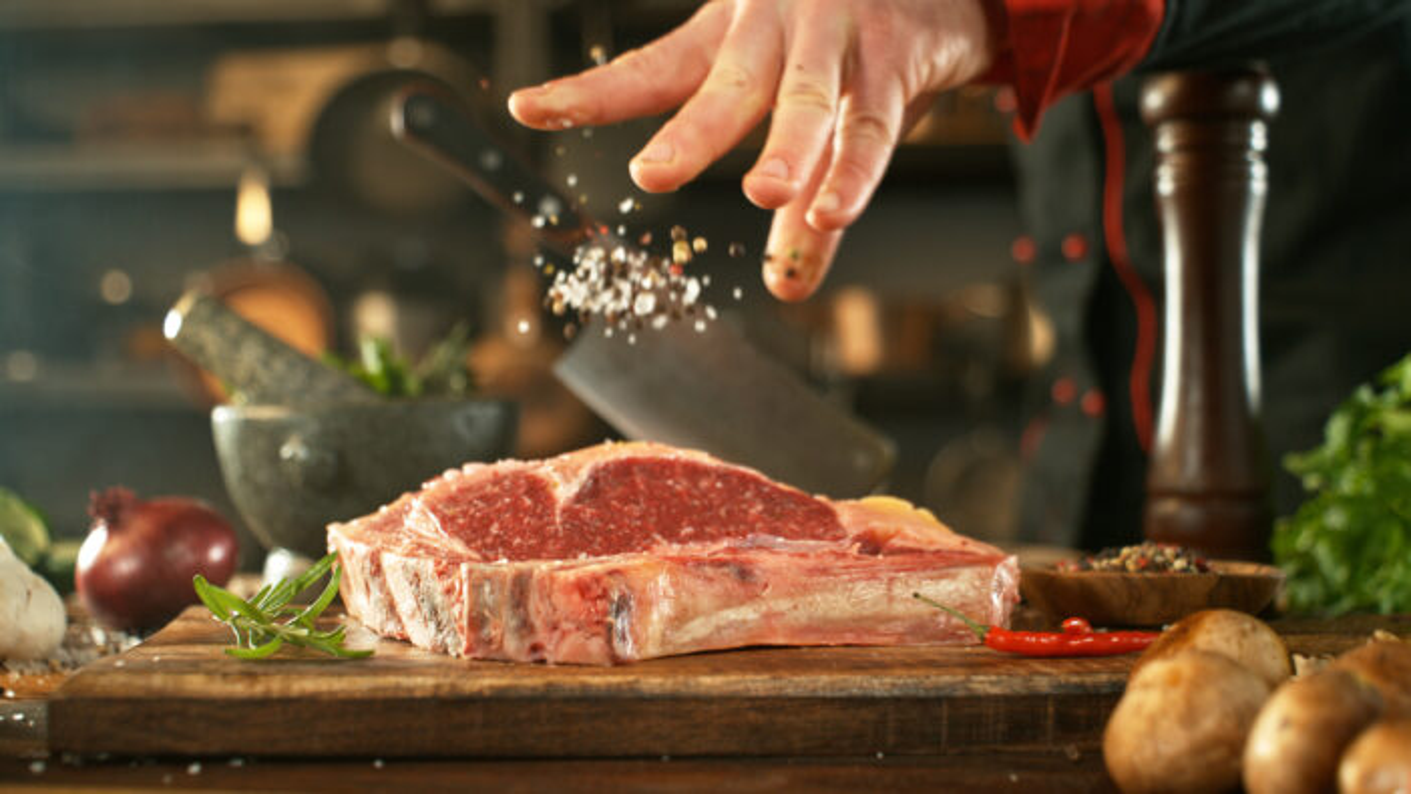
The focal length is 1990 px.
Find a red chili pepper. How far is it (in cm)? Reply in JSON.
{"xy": [1054, 640], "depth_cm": 63.8}
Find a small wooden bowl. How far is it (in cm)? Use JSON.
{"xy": [1148, 591], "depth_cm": 68.3}
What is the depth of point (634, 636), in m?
0.630
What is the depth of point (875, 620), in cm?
66.4
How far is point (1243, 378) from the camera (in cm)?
77.8
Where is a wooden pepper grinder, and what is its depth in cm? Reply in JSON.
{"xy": [1211, 310], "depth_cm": 77.7}
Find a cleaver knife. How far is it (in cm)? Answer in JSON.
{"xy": [664, 358], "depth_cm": 87.0}
